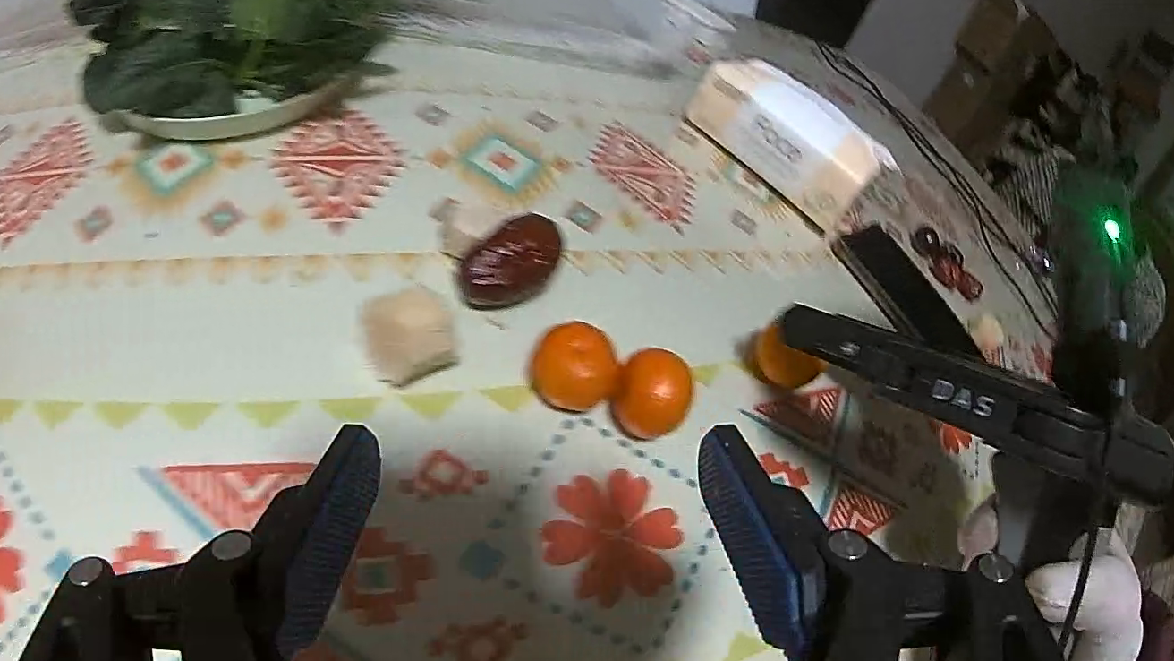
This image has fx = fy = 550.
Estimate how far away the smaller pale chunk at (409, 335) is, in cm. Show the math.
Real size: about 3.1 cm
Edge pixels: (396, 292), (423, 376)
Size in the image = sqrt((423 - 396)^2 + (376 - 292)^2) = 88 px
Depth = focal length * real size / size in the image = 550 * 3.1 / 88 = 19.4 cm
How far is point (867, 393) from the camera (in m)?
0.265
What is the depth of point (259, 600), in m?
0.062
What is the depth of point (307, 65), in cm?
26.0
